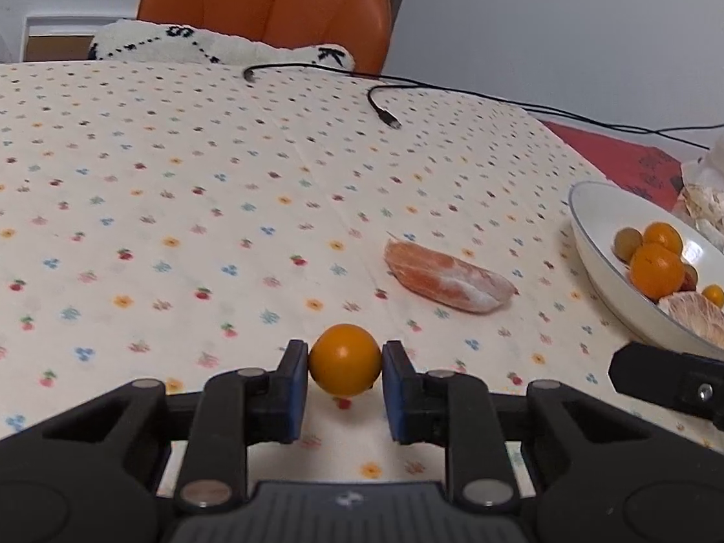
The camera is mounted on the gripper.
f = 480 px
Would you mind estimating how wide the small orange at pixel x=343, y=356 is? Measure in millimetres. That'd be about 23 millimetres.
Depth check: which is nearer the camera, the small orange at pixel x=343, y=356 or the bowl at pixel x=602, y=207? Looks like the small orange.
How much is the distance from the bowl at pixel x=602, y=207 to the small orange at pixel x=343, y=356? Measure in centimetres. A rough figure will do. Around 31 centimetres, point to point.
